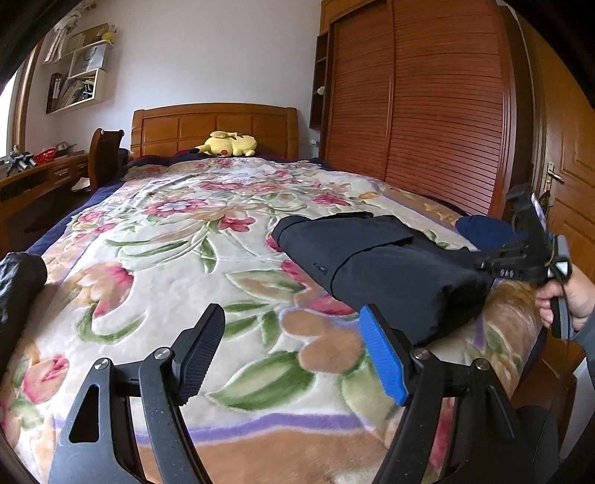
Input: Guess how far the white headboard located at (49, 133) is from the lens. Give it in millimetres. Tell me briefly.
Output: I don't see a white headboard.
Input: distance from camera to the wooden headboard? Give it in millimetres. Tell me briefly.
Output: It's about 1597 mm away.
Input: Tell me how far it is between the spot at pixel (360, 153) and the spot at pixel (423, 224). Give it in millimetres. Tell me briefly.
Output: Somewhere around 902 mm.
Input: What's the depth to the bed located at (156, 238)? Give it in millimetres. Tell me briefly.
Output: Maybe 433 mm.
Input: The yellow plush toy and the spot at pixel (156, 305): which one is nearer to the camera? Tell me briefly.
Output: The spot at pixel (156, 305).
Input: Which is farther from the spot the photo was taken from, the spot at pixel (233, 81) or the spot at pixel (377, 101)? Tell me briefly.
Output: The spot at pixel (233, 81) is deeper.
